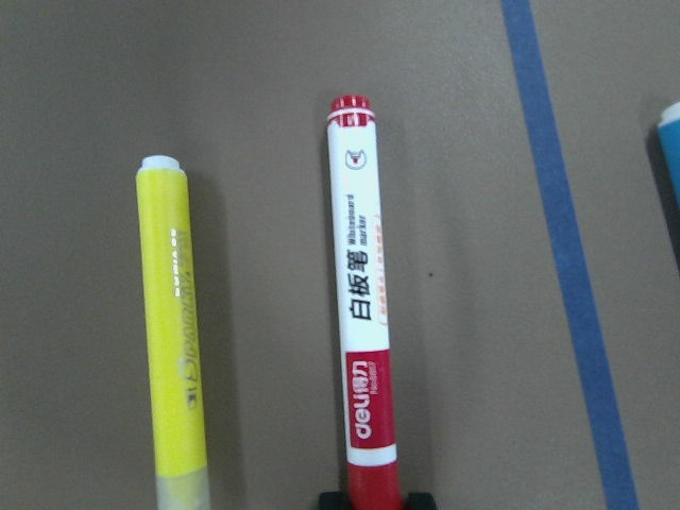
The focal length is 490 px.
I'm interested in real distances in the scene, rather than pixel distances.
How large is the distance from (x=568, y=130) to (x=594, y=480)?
0.375ft

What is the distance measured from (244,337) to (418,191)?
0.247ft

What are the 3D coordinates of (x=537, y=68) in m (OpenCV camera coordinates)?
(0.068, -0.065, 0.170)

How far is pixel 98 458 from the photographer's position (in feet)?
0.518

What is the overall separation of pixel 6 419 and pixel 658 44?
0.253m

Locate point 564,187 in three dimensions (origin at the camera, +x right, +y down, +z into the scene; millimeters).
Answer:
(75, -23, 165)

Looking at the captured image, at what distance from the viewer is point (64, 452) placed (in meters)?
0.158

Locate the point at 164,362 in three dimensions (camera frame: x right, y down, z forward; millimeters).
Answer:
(-53, 32, 148)

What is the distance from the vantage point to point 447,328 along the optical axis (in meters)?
0.161

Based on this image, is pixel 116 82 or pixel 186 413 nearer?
pixel 186 413

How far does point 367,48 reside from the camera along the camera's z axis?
6.78 inches

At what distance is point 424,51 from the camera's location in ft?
0.564

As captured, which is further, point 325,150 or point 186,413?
point 325,150

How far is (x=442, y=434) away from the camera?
157 mm

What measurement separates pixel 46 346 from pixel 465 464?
141 millimetres

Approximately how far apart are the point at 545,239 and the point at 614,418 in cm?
6.1

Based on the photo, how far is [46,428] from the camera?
159 millimetres

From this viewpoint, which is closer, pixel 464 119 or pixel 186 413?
pixel 186 413

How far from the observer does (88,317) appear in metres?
0.163

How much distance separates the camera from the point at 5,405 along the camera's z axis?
0.526 feet

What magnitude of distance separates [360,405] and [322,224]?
6.0cm
